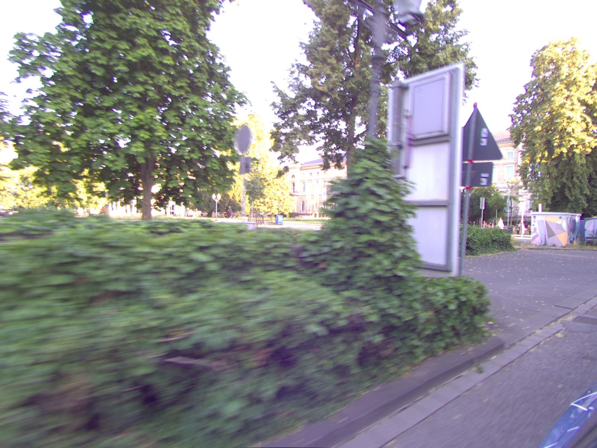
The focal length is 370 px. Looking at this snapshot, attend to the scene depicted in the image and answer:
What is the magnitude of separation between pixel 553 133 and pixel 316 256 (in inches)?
1811

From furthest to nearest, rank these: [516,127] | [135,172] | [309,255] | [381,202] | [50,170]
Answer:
[516,127], [135,172], [50,170], [309,255], [381,202]

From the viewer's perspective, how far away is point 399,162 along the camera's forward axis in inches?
144

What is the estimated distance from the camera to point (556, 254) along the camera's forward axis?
1529 cm

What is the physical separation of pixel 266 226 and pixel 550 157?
44355mm

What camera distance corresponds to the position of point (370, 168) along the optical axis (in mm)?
3526

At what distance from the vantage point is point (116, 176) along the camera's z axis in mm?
16539

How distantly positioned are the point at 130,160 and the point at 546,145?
42151mm

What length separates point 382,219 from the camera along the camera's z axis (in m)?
3.43

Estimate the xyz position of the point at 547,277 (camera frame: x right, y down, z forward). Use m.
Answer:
(6.22, 1.29, 9.53)

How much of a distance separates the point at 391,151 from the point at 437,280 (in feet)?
18.2

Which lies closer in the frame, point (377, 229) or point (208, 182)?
point (377, 229)

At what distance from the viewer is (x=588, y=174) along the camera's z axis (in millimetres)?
40572

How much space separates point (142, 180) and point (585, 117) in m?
43.5

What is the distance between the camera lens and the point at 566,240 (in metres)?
19.3

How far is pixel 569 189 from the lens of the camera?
43.2 metres

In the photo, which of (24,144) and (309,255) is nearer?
(309,255)

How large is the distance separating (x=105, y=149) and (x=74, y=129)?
4.22 ft

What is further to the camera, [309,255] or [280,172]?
[280,172]

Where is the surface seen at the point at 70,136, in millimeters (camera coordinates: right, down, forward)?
(-8293, -3039, 13132)

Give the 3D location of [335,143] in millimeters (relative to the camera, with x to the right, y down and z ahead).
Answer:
(1733, -3637, 17381)

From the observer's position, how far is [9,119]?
41.8 ft

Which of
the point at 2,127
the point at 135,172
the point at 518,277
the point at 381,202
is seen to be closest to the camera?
the point at 381,202
